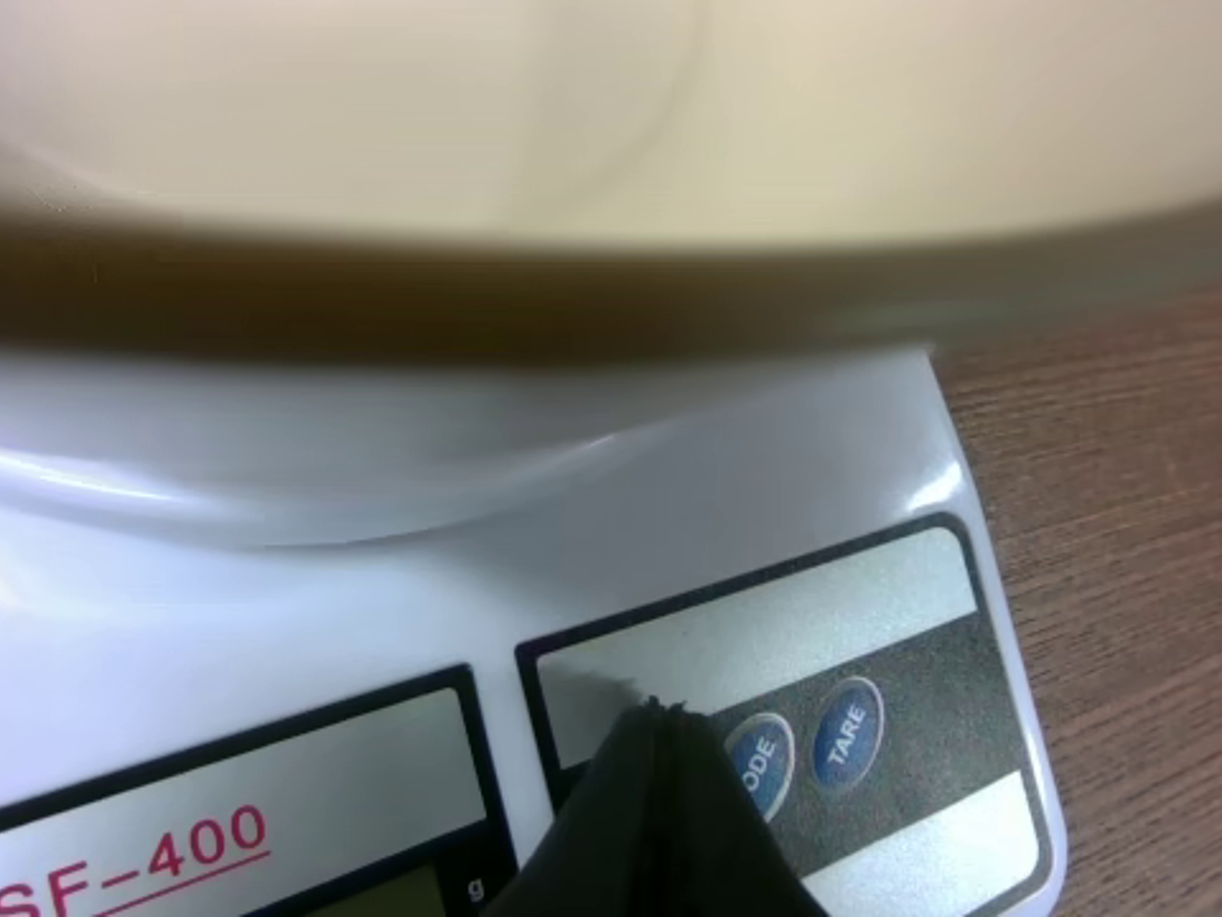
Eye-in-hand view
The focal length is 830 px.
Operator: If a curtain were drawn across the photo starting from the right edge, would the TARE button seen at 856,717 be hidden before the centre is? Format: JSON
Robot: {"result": "yes"}
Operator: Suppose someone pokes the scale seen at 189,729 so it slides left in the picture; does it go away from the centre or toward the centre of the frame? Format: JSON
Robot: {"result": "away from the centre"}
